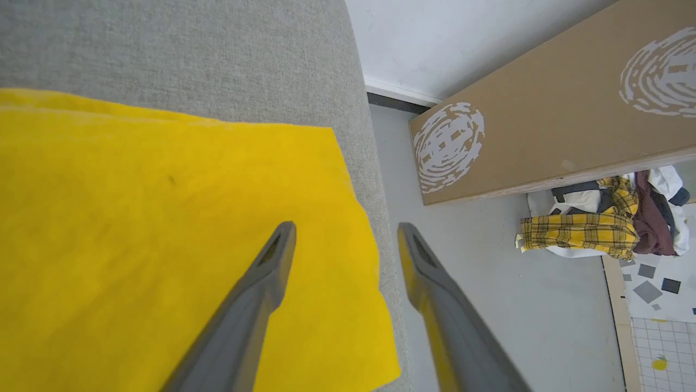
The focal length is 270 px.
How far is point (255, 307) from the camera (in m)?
0.069
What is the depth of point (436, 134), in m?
0.657
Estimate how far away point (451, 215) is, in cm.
73.5
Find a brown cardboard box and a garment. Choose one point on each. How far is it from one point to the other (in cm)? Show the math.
Brown cardboard box: pixel (578, 116), depth ≈ 42.6 cm
Garment: pixel (600, 232), depth ≈ 75.1 cm
Difference in the image plane ≈ 43.1 cm
Depth difference = 75.1 - 42.6 = 32.5 cm
Distance = √(difference in the image plane² + depth difference²) = √(43.1² + 32.5²) = 54.0 cm
